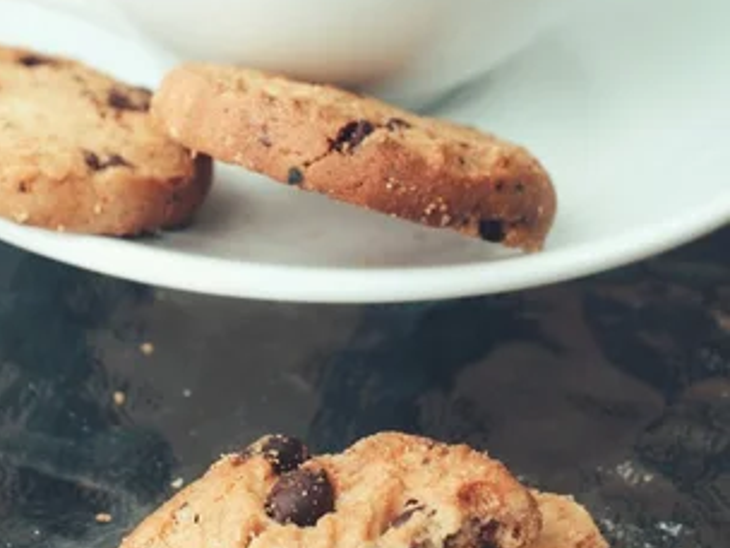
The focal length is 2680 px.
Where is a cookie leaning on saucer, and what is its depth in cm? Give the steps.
Location: (361, 150)
Opposite edges: (159, 92), (553, 212)
Size in pixels = √((553 − 159)² + (212 − 92)²) = 412 px
Real size ≈ 4.8 cm
Distance from the camera = focal length × real size ÷ size in pixels = 2680 × 4.8 ÷ 412 = 31.2 cm
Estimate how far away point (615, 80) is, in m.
0.370
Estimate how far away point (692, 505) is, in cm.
30.6
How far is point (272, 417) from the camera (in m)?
0.320
